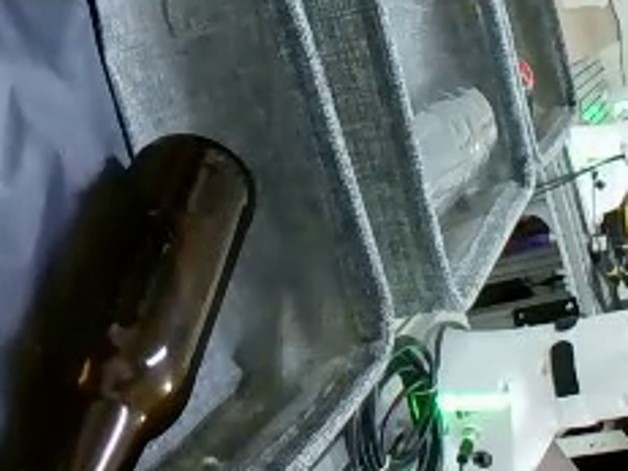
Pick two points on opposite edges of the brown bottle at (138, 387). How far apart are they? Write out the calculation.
True span ≈ 4.2 cm
Edge pixels: (72, 357), (181, 407)
Apparent span = √((181 − 72)² + (407 − 357)²) = 120 px
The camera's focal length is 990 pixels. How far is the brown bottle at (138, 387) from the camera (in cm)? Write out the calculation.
Distance = focal length × true span ÷ apparent span = 990 × 4.2 ÷ 120 = 34.6 cm
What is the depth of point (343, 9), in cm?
45.2
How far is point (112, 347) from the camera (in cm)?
33.4
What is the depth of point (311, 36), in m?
0.46
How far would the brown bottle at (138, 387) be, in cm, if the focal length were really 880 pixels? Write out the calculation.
Distance = focal length × true span ÷ apparent span = 880 × 4.2 ÷ 120 = 30.8 cm
